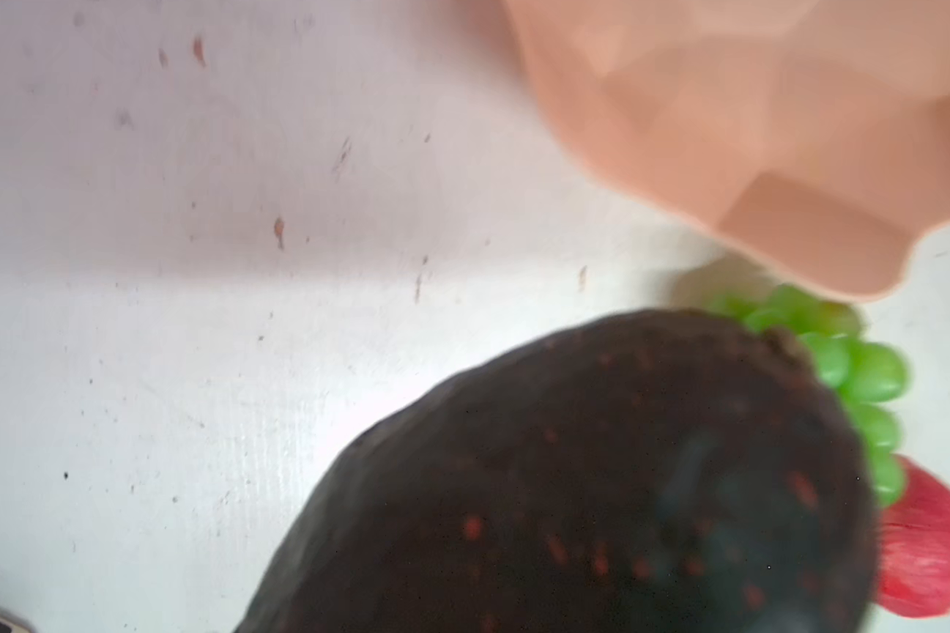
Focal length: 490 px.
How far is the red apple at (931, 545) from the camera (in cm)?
19.0
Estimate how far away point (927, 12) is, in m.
0.195
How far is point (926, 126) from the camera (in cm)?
19.2
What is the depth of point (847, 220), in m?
0.181
